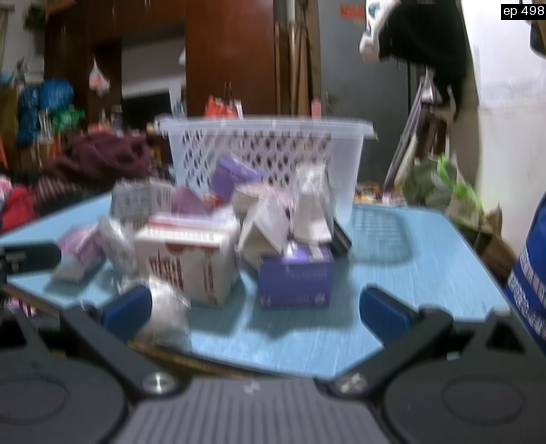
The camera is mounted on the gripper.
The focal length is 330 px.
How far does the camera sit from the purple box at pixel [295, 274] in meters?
0.23 meters.
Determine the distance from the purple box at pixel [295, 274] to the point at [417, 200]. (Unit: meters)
0.95 meters.
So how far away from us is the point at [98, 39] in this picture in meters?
2.51 meters.
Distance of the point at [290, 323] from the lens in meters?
0.22 meters.
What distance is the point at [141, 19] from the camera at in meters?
2.37 meters.
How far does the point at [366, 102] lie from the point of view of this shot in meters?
2.55 meters.
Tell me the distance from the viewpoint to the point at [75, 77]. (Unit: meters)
2.69 meters.
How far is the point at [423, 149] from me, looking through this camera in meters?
1.70 meters.
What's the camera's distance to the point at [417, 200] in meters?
1.04 meters.
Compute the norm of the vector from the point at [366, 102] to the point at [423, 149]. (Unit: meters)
1.04 meters.
